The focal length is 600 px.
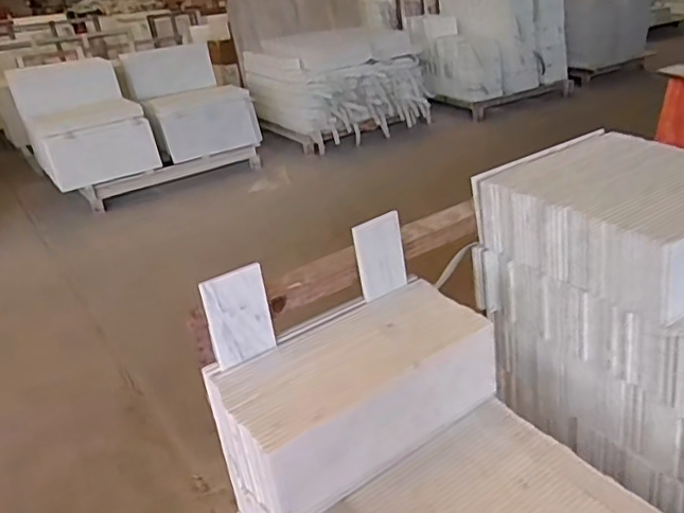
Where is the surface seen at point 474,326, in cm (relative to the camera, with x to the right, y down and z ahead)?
(22.8, 12.1, 100.9)

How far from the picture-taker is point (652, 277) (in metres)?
0.956

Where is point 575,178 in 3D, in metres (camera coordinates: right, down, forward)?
(0.495, -0.165, 1.235)

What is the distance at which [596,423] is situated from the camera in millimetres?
1174

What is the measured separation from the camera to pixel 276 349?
39.75 inches

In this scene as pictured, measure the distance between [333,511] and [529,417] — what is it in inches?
23.38

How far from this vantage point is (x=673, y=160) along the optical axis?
120.8 centimetres

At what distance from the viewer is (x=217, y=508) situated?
171.5 cm

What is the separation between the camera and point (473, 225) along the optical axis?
1273mm

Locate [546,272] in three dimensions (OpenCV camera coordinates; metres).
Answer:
(0.406, 0.033, 1.157)

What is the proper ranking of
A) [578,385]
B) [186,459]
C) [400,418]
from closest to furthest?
[400,418] → [578,385] → [186,459]

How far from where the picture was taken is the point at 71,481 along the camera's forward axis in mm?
1989

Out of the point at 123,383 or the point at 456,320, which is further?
the point at 123,383

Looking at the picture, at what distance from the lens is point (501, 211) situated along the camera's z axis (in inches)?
47.19

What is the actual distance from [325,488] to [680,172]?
909 mm

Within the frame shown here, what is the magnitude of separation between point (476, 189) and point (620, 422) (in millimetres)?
543

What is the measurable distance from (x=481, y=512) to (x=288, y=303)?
18.19 inches

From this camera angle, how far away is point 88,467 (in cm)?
201.7

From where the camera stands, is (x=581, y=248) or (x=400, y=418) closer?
(x=400, y=418)

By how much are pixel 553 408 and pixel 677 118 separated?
3.471 feet

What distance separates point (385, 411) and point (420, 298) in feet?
0.825

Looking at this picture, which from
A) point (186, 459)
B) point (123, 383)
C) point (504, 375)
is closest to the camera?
point (504, 375)

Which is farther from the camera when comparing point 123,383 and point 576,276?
point 123,383
